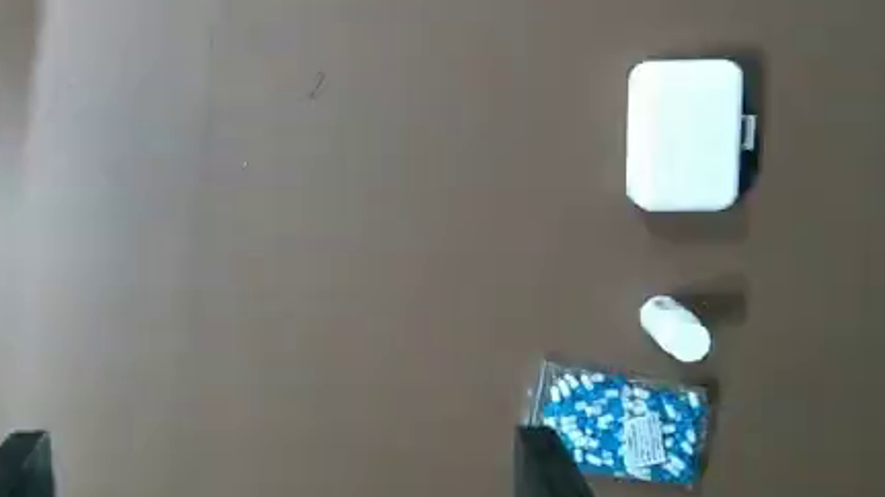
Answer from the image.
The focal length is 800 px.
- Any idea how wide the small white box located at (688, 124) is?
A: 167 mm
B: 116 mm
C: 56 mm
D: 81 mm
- D
